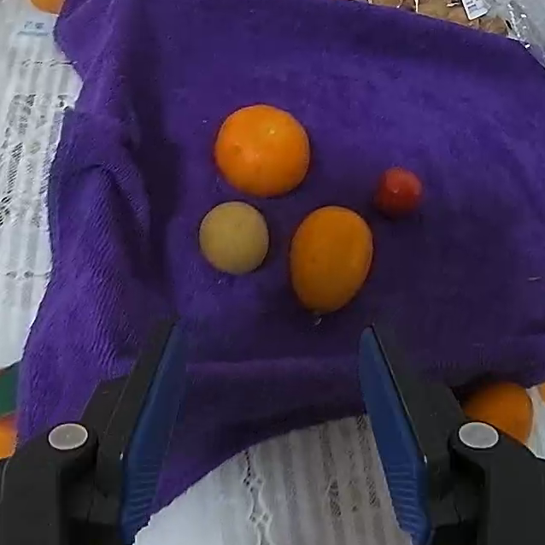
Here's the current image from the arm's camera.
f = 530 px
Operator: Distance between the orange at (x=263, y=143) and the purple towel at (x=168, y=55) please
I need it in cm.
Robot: 8.4 cm
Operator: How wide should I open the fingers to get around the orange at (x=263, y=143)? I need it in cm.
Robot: 4.0 cm
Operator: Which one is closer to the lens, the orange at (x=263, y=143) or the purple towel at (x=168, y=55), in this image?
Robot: The orange
